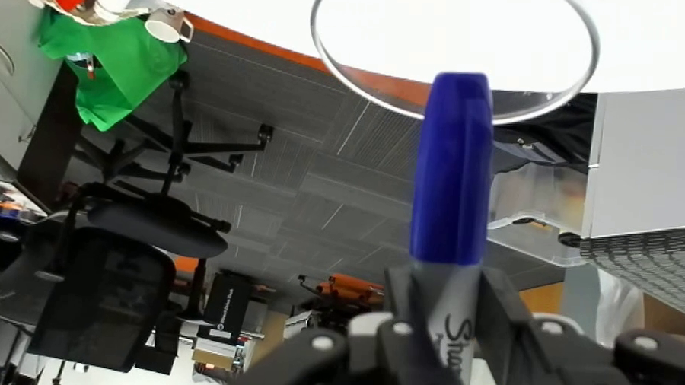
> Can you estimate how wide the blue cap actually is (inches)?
0.7
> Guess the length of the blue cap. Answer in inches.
1.8
